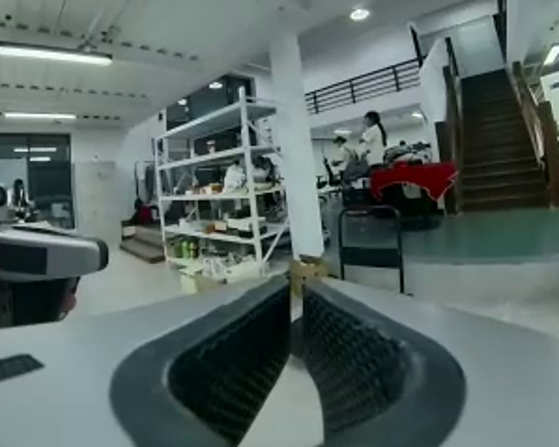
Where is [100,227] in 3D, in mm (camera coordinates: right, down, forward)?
(-3930, 252, 5835)

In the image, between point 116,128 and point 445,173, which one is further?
point 116,128

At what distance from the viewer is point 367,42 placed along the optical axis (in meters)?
7.155

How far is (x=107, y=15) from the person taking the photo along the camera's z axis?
203.9 cm

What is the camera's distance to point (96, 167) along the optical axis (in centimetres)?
558.6

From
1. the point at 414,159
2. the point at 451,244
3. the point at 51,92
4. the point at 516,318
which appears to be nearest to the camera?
the point at 516,318

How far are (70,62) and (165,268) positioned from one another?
10.307 feet

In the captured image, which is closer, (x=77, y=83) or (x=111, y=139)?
(x=77, y=83)

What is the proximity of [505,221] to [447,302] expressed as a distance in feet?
4.728

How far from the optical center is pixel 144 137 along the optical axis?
6209 mm

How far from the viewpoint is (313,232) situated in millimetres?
2844

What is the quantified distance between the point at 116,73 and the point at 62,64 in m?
0.807

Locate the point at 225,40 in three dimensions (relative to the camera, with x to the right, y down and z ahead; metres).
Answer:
(-0.709, -2.200, 2.946)

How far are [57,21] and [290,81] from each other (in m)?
2.519

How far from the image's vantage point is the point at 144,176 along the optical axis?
634.2 centimetres

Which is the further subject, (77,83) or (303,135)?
(77,83)

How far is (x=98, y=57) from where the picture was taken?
2.226 metres

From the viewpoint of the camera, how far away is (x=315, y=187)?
9.265ft

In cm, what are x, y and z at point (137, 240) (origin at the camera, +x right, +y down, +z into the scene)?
(-294.3, 44.9, 574.8)

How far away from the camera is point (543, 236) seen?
1.993 meters

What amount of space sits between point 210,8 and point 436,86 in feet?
12.418

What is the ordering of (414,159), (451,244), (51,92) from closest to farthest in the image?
(451,244), (414,159), (51,92)

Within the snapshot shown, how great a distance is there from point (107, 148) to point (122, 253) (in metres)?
2.400
